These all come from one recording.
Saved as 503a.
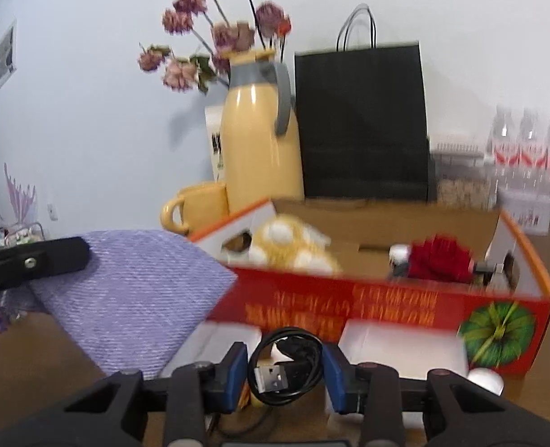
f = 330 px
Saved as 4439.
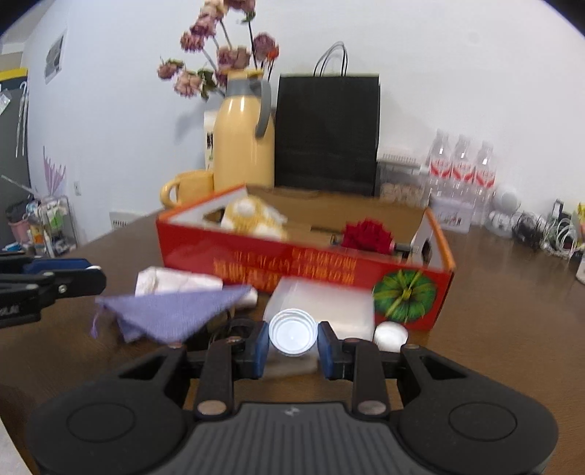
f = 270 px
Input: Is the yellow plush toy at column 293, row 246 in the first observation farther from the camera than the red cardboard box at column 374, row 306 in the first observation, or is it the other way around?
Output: the yellow plush toy
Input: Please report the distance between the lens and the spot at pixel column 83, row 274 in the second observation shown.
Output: 14 centimeters
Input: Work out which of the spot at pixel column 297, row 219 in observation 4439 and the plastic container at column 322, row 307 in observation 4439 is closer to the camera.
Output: the plastic container at column 322, row 307 in observation 4439
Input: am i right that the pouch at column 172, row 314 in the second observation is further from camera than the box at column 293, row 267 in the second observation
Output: no
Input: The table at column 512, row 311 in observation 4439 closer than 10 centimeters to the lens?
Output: no
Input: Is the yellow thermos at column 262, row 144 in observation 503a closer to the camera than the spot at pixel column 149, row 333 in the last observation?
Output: no
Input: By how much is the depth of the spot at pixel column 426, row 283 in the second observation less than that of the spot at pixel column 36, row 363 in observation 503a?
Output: 4 centimeters
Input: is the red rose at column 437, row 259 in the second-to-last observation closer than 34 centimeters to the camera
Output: yes
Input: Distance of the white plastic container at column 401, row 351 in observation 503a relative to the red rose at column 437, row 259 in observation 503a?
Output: 9 centimeters
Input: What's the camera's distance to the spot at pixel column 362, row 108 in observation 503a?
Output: 58 centimeters
